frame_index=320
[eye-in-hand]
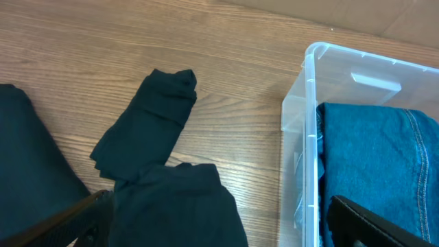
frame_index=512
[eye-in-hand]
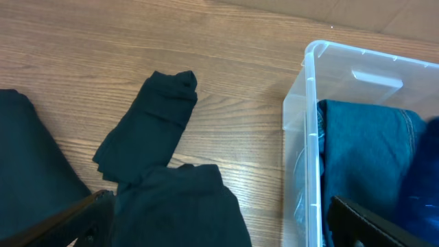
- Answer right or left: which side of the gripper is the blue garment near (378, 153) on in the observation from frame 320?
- right
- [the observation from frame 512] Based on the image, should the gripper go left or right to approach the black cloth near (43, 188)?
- left
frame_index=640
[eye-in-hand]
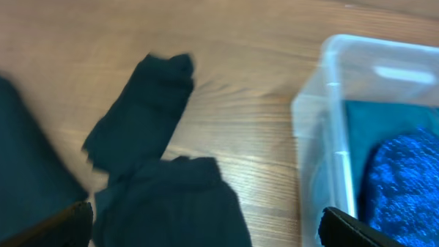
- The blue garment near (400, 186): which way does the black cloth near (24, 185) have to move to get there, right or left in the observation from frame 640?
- right
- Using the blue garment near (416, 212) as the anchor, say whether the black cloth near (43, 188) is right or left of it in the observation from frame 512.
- left
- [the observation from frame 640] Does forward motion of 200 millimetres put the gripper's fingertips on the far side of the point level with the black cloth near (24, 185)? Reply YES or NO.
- YES
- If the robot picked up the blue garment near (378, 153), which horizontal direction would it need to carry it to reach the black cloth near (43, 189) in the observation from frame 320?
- left
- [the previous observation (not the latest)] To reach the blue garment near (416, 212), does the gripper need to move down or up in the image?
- down
